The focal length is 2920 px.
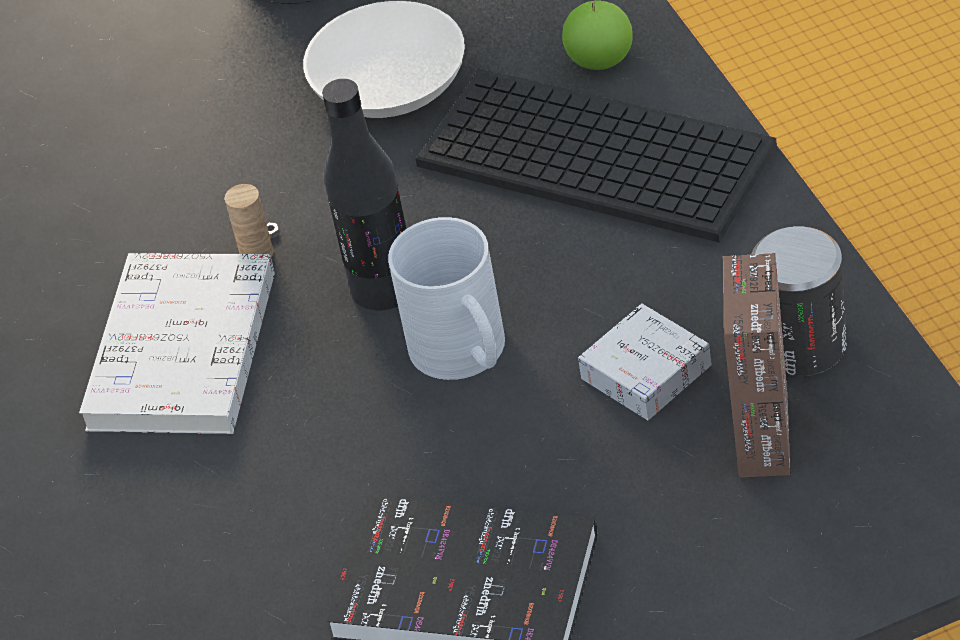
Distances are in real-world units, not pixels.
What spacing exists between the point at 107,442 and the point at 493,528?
1.203ft

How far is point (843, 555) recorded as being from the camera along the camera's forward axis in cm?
229.5

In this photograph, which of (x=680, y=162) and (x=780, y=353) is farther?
(x=680, y=162)

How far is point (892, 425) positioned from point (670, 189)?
1.085ft

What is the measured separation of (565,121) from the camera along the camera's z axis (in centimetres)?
266.5

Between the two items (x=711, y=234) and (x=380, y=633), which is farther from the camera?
(x=711, y=234)

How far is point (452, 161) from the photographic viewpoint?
2650mm

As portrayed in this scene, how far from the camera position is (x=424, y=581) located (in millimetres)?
2304

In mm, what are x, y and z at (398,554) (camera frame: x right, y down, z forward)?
(-65, 187, 2327)

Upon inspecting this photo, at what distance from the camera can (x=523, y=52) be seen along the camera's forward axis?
276.3 cm

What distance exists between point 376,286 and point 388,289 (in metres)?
0.011

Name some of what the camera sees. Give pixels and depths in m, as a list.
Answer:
- mug [447, 298]: 2.411 m
- cylinder [248, 220]: 2.571 m

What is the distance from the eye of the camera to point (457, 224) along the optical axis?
2458 millimetres

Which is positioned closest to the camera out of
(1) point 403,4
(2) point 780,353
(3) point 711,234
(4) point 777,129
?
(2) point 780,353

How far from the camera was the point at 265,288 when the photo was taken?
2.570 metres

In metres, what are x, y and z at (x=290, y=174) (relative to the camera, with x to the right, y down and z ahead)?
(-0.174, -0.134, 2.688)

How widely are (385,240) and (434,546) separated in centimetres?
30.3

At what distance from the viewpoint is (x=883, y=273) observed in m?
3.646
